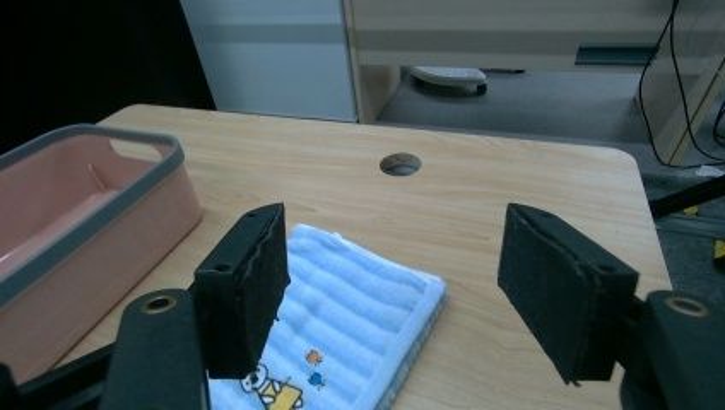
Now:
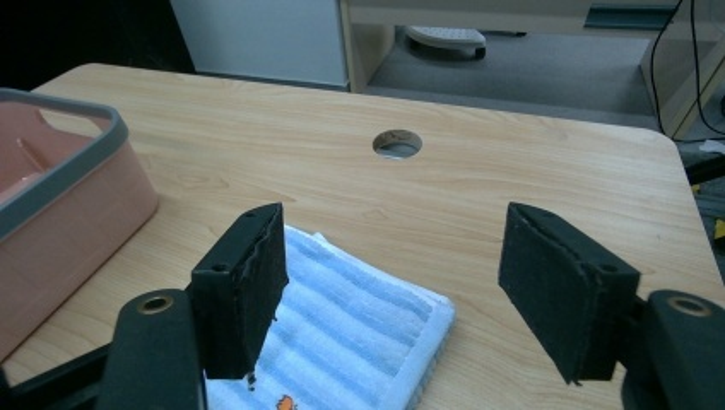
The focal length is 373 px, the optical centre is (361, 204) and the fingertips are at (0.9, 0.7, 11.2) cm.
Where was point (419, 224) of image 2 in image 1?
[419, 226]
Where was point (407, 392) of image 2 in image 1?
[408, 343]
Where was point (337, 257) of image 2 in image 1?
[352, 249]
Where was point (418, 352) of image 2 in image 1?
[415, 316]
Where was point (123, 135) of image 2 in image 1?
[181, 159]
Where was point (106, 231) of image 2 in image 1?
[164, 234]
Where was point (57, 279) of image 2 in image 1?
[127, 270]
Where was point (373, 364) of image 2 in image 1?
[381, 325]
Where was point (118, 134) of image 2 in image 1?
[177, 157]
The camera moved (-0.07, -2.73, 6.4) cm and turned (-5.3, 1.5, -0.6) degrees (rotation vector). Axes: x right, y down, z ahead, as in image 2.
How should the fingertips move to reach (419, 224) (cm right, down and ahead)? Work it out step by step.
Same point in image 1: (419, 226)
Lens distortion: small
With the camera's turn undone = (419, 226) rotated by (5.3, -1.5, 0.6) degrees = (409, 192)
Shift in y = 192 - 224 = -32 px
Pixels from centre = 192 - 204 = -12 px
Depth = (focal length * move down - pixels from centre * move ahead) / shift = (373 * (-2.73) - (-12) * 6.4) / (-32) = (-1018.29 - (-76.8)) / (-32) = -941.49 / (-32) = 29.4 cm
Right of the camera = (x - centre x) * depth / focal length = (419 - 361) * 29.4 / 373 = 4.6 cm
Down from the camera = (y - centre y) * depth / focal length = (224 - 204) * 29.4 / 373 = 1.6 cm
Offset = (right, down, depth) - fingertips = (4.6, 1.6, 29.4) - (0.9, 0.7, 11.2) = (3.7, 0.9, 18.2) cm
Between the fingers? no
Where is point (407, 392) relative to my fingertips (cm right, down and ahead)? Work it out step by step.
Same point in image 1: (408, 343)
Lens distortion: small
With the camera's turn undone = (408, 343) rotated by (5.3, -1.5, 0.6) degrees = (396, 305)
Shift in y = 305 - 392 = -87 px
Pixels from centre = 305 - 204 = 101 px
Depth = (focal length * move down - pixels from centre * move ahead) / shift = (373 * (-2.73) - 101 * 6.4) / (-87) = (-1018.29 - 646.4) / (-87) = -1664.69 / (-87) = 19.1 cm
Right of the camera = (x - centre x) * depth / focal length = (407 - 361) * 19.1 / 373 = 2.4 cm
Down from the camera = (y - centre y) * depth / focal length = (392 - 204) * 19.1 / 373 = 9.6 cm
Offset = (right, down, depth) - fingertips = (2.4, 9.6, 19.1) - (0.9, 0.7, 11.2) = (1.5, 8.9, 7.9) cm
Between the fingers? no
